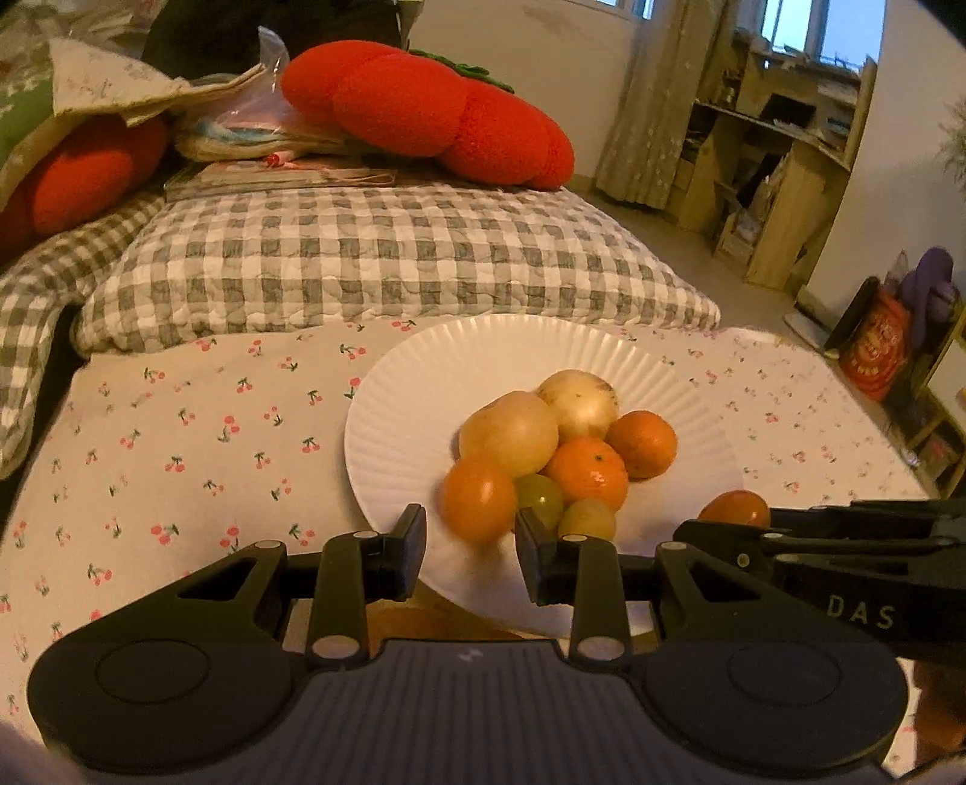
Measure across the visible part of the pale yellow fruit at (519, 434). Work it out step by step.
Actual span: about 4.3 cm
Edge pixels: (472, 415), (555, 449)
Apparent span = sqrt((555 - 472)^2 + (449 - 415)^2) = 90 px
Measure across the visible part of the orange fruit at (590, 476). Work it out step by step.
Actual span: about 4.2 cm
Edge pixels: (560, 446), (620, 507)
Apparent span = sqrt((620 - 560)^2 + (507 - 446)^2) = 86 px
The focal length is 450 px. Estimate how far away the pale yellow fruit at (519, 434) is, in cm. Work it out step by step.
Distance from the camera = focal length * actual span / apparent span = 450 * 4.3 / 90 = 21.5 cm
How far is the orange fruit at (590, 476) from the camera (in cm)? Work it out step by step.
Distance from the camera = focal length * actual span / apparent span = 450 * 4.2 / 86 = 22.0 cm
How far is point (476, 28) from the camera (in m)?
1.499
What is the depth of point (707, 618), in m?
0.062
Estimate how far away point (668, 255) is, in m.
1.623
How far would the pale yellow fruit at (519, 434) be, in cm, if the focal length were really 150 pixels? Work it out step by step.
Distance from the camera = focal length * actual span / apparent span = 150 * 4.3 / 90 = 7.2 cm
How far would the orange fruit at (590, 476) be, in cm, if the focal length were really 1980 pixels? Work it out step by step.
Distance from the camera = focal length * actual span / apparent span = 1980 * 4.2 / 86 = 96.7 cm
